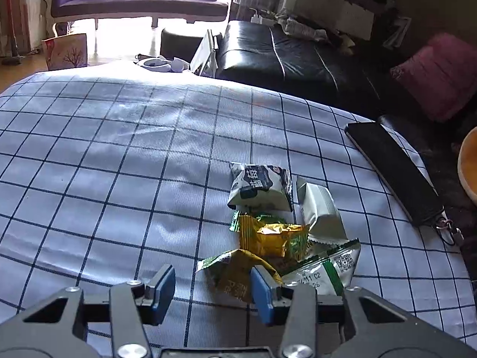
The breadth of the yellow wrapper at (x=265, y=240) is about 24 millimetres.
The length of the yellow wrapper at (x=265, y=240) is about 49 millimetres.
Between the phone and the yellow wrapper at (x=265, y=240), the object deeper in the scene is the phone.
